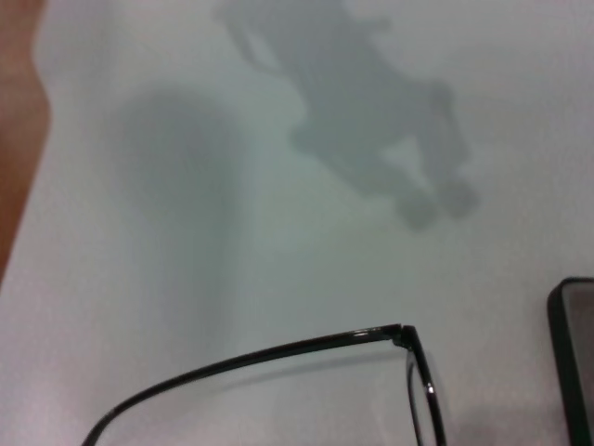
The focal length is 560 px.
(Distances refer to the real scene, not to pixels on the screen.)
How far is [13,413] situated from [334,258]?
5.40 inches

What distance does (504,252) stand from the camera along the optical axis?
24.6cm

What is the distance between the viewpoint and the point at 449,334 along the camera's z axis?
0.231 meters

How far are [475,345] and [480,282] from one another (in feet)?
0.090

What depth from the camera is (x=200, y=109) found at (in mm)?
269

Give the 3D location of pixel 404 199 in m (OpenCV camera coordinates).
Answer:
(0.046, -0.011, 0.254)

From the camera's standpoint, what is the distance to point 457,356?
0.748 ft

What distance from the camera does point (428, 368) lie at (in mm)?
225

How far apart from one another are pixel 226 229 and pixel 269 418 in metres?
0.081

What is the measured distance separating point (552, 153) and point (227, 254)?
6.25 inches

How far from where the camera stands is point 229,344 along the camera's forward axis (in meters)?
0.226

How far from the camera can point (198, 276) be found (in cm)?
23.7

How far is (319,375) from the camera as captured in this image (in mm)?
222

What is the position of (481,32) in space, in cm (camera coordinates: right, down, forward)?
(9.2, -9.9, 29.3)

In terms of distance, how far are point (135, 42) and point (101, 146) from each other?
0.060 metres

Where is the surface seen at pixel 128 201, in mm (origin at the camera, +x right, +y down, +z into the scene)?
(-77, -10, 249)

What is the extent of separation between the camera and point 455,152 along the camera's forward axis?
26.5cm

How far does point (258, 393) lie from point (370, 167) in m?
0.112
